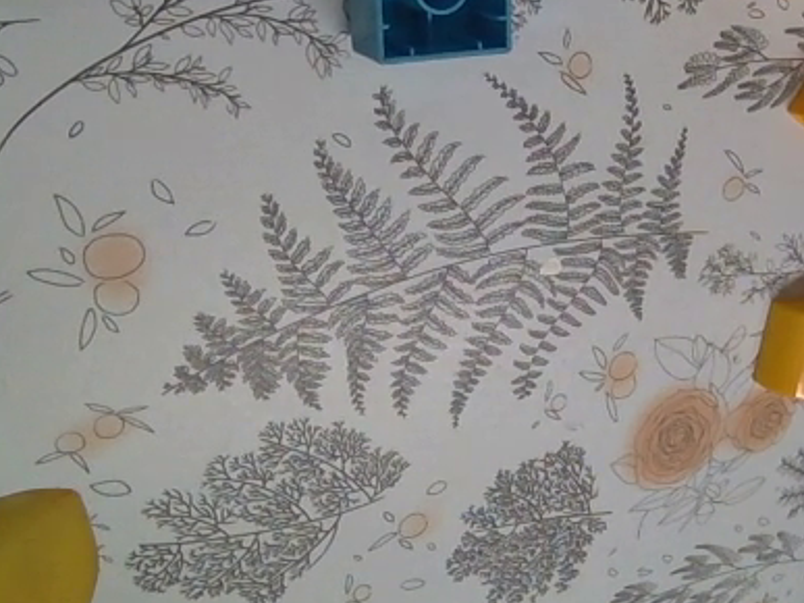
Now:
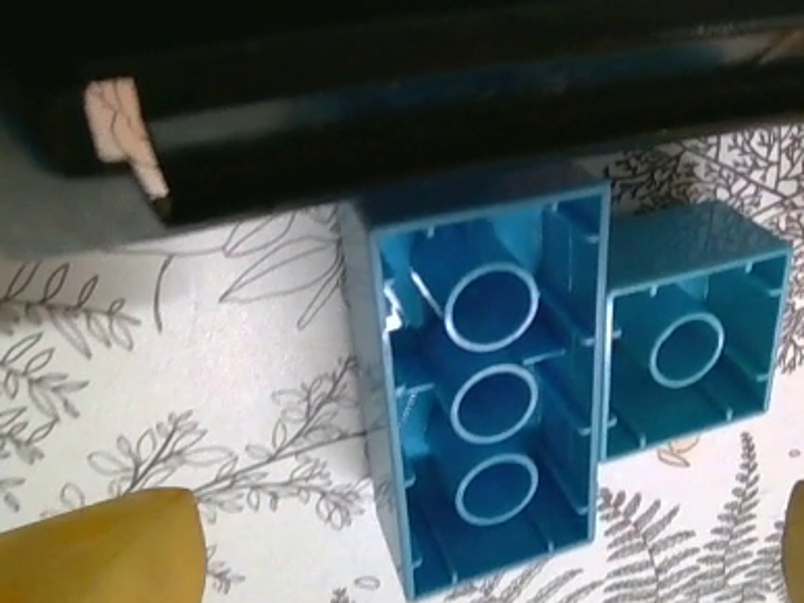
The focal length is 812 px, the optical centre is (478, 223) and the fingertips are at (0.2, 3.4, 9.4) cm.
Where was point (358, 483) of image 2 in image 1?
[337, 36]
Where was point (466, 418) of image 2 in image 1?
out of view
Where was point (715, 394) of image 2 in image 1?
out of view
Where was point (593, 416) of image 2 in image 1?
out of view
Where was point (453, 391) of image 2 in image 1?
out of view
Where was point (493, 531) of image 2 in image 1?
[439, 19]
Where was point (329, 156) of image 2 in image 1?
out of view
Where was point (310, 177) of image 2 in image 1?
out of view
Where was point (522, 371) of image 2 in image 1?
out of view
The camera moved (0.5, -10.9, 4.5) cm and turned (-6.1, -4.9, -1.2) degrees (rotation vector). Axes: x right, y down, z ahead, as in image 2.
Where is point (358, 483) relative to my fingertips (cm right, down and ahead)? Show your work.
Match in image 1: (337, 36)
Lens distortion: small
Without the rotation = (337, 36) rotated by (6.1, 4.9, 1.2) degrees = (409, -57)
Parallax in y = -57 - 483 = -540 px
Pixels from centre = -57 - 223 = -280 px
Depth = (focal length × move down - pixels from centre × move ahead) / parallax = (812 × (-10.9) - (-280) × 4.5) / (-540) = (-8850.8 - (-1260)) / (-540) = -7590.8 / (-540) = 14.1 cm
Right of the camera = (x - centre x) × depth / focal length = (358 - 478) × 14.1 / 812 = -2.1 cm
Down from the camera = (y - centre y) × depth / focal length = (483 - 223) × 14.1 / 812 = 4.5 cm
From the fingertips = (right, down, depth) - fingertips = (-2.1, 4.5, 14.1) - (0.2, 3.4, 9.4) = (-2.3, 1.1, 4.7) cm
If I closed now, would that point be between the fingertips? no
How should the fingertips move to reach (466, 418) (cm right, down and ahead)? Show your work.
Match in image 1: out of view, so can't triangulate
Depth by eye ≈ 11.4 cm
Right of the camera = (x - centre x) × depth / focal length = (466 - 478) × 11.4 / 812 = -0.2 cm
Down from the camera = (y - centre y) × depth / focal length = (418 - 223) × 11.4 / 812 = 2.7 cm
From the fingertips = (right, down, depth) - fingertips = (-0.2, 2.7, 11.4) - (0.2, 3.4, 9.4) = (-0.4, -0.7, 2.0) cm
If I closed now, would that point be between the fingertips? no
